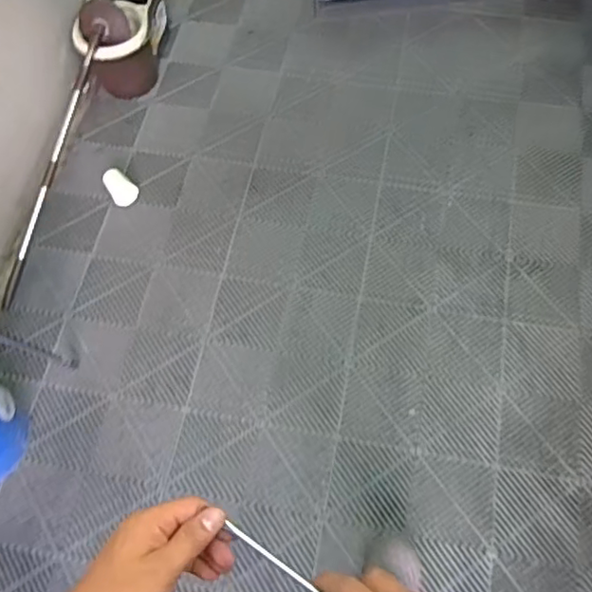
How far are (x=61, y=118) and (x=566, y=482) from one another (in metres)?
1.795

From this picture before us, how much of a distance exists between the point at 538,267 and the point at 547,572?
0.813m

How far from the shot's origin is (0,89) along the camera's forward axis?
162.8cm

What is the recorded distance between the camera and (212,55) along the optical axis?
2136 millimetres

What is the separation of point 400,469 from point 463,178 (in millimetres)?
915

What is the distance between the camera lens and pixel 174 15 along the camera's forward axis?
220.9 cm

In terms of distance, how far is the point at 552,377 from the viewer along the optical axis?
5.011 ft

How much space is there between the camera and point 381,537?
4.525 ft

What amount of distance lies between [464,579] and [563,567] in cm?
23.6

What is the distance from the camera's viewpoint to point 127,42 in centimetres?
182.1

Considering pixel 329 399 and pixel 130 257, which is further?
pixel 130 257

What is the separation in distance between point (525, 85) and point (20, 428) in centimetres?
184.7

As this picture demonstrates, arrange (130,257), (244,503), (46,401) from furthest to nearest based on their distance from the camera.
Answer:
(130,257) > (46,401) > (244,503)

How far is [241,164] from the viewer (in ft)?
6.148

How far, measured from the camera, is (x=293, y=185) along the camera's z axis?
72.32 inches

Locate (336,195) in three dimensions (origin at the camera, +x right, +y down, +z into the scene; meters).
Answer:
(0.125, -0.303, 1.812)

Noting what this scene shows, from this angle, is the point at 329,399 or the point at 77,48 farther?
the point at 77,48

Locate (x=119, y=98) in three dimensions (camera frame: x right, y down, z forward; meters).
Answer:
(-0.602, -0.670, 2.044)

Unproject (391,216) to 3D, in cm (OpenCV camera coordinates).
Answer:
(28.8, -23.4, 176.8)

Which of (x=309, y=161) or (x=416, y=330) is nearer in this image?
(x=416, y=330)

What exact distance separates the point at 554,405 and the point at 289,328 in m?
0.724

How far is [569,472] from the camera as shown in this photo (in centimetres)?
141.3

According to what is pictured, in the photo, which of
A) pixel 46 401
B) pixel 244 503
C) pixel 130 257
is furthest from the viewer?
pixel 130 257
